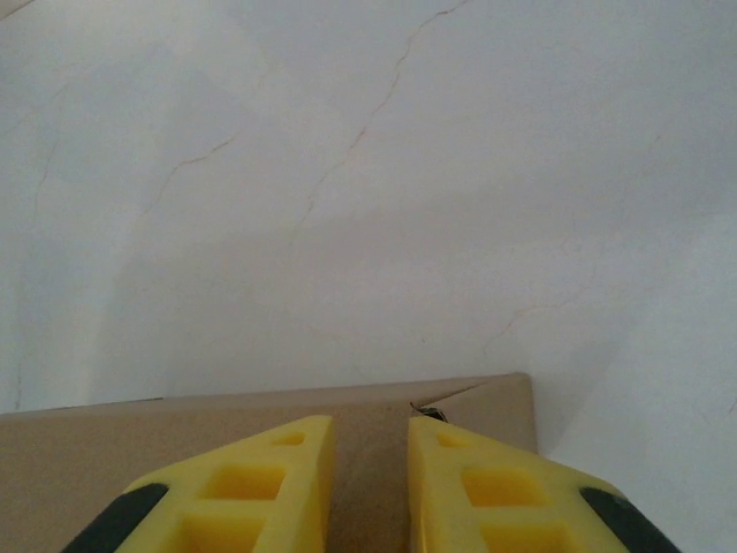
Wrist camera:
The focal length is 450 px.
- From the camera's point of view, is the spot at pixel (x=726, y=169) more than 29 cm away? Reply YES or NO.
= NO
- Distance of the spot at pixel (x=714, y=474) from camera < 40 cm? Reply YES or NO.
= YES
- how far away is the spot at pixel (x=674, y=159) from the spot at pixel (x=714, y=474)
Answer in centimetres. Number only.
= 15.2
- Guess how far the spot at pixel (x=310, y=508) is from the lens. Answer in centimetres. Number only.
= 6.5
